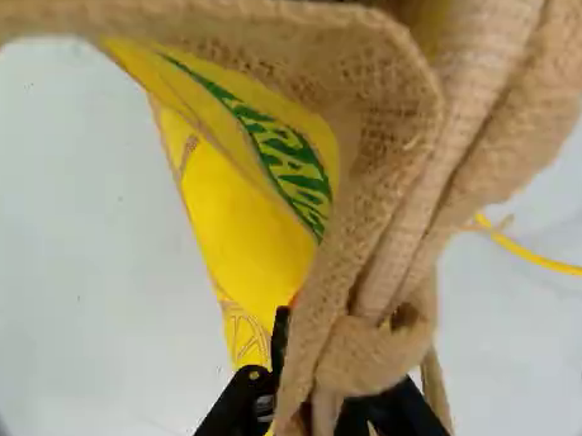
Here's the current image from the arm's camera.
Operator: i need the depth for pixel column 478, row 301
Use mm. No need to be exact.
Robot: Approx. 355 mm.
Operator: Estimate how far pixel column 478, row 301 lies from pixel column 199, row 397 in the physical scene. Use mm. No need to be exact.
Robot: Approx. 392 mm.
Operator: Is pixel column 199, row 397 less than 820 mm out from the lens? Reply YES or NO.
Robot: YES.
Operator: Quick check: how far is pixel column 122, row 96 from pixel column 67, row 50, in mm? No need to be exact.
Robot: Approx. 58 mm.
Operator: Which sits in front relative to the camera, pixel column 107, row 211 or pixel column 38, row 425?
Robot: Pixel column 107, row 211.
